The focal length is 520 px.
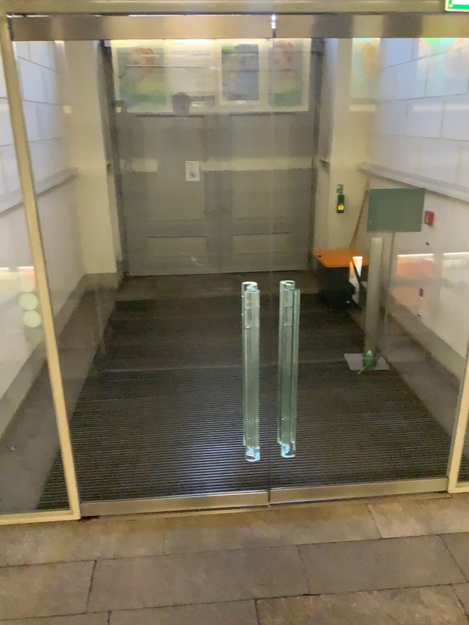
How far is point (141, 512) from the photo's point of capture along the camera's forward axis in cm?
342

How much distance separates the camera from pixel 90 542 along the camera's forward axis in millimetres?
3188

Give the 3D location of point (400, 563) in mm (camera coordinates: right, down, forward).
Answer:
(965, 1493, 2996)

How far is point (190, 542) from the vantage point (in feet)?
10.4

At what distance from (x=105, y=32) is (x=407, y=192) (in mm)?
3237

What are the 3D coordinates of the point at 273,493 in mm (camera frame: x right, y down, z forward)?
(273, 1278, 3533)

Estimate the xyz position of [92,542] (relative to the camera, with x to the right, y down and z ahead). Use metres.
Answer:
(-0.86, 1.45, 3.19)

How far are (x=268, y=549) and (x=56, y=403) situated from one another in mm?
1540

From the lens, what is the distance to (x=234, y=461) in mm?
3945

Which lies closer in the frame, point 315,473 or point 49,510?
point 49,510

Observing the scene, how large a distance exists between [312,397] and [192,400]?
43.7 inches

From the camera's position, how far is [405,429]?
14.0ft

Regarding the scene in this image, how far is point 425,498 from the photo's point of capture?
3.50m

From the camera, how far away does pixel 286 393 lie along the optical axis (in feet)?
16.0

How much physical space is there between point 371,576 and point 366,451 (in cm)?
118

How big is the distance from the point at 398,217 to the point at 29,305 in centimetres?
354

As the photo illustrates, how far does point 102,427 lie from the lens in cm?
439

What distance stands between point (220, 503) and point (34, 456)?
153cm

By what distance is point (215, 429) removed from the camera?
4.36 metres
